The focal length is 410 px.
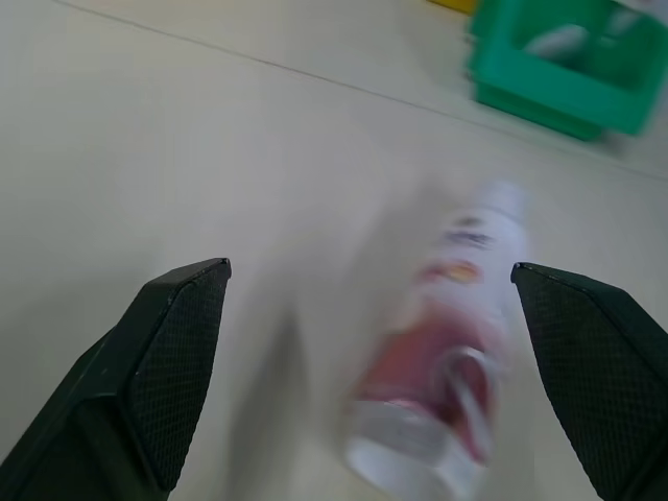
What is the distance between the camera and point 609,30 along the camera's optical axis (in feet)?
1.074

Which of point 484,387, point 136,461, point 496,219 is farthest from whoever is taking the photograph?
point 496,219

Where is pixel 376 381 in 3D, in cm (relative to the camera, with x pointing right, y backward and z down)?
(1.3, -11.6, 3.7)

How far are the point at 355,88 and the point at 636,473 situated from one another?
0.906 ft

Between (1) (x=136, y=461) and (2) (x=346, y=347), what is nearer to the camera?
(1) (x=136, y=461)

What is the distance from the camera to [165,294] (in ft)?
0.235

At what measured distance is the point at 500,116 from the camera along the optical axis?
1.052 feet

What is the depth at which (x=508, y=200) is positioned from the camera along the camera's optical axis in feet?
0.625

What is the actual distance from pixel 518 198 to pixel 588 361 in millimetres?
138

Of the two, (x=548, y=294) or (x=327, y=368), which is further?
(x=327, y=368)

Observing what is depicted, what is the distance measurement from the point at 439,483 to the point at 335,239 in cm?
10.6

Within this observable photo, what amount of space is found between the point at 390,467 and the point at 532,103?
296mm

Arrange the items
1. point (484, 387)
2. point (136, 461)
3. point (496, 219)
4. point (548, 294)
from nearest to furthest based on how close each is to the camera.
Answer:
point (136, 461), point (548, 294), point (484, 387), point (496, 219)

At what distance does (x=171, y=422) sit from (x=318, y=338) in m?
0.085

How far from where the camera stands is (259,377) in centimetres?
13.5

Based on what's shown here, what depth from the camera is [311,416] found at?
13.1cm

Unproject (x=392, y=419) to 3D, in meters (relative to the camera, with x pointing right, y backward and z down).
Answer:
(0.017, -0.109, 0.045)

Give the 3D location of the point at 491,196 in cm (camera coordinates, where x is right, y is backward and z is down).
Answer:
(7.6, -19.1, -2.5)

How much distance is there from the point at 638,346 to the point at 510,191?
0.476ft

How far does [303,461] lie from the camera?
0.122 m

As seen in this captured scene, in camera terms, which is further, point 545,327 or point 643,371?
point 545,327

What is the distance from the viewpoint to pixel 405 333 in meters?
0.128

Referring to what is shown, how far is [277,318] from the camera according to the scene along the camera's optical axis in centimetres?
15.0
